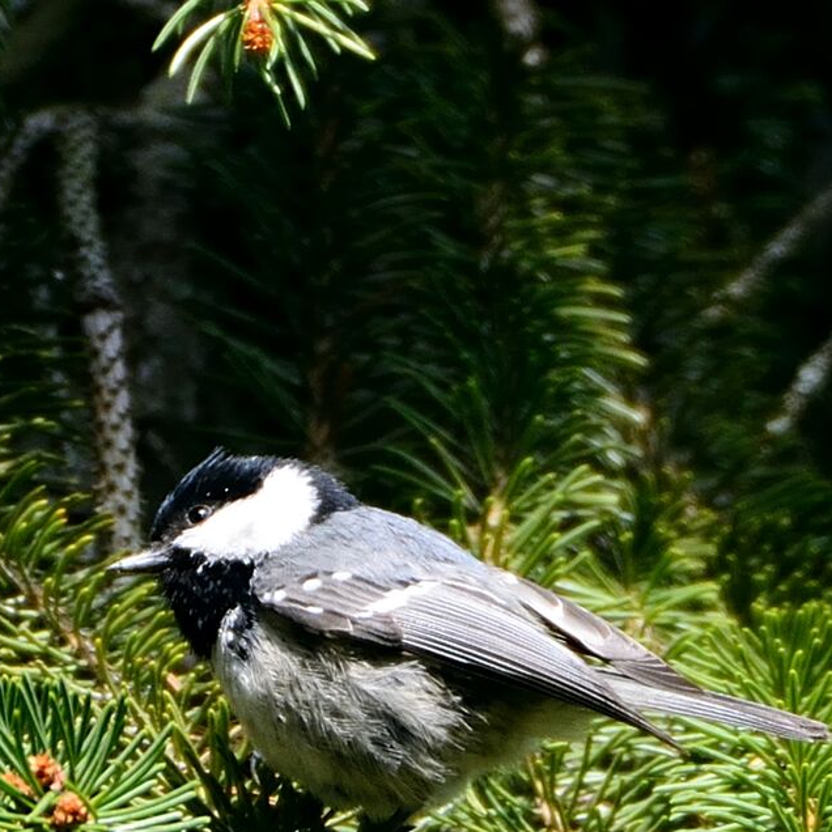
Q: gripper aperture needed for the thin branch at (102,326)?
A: The real width of the thin branch at (102,326) is roughly 6 mm.
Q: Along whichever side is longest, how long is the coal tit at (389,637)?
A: From one end to the other, the coal tit at (389,637) is roughly 104 mm.
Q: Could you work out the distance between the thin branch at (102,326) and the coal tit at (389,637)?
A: Straight-line distance, the thin branch at (102,326) to the coal tit at (389,637): 64 mm.
